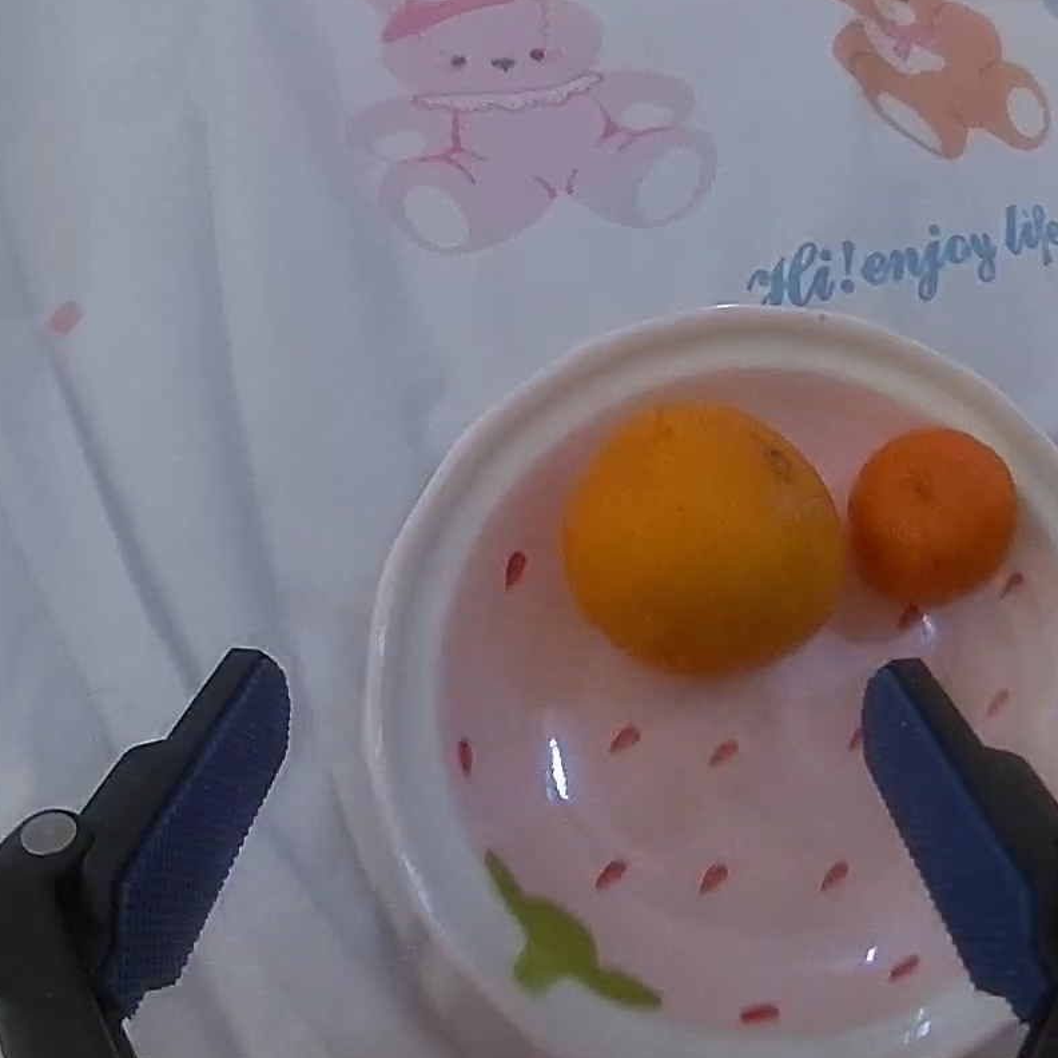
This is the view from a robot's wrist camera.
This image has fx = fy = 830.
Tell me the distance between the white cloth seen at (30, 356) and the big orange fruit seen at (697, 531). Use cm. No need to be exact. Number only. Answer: 18
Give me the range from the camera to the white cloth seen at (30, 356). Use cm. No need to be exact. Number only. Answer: 19
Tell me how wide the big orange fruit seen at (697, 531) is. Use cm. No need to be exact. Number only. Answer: 6
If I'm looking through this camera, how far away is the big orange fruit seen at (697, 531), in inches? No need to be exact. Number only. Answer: 6
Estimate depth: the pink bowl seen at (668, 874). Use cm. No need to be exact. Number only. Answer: 18
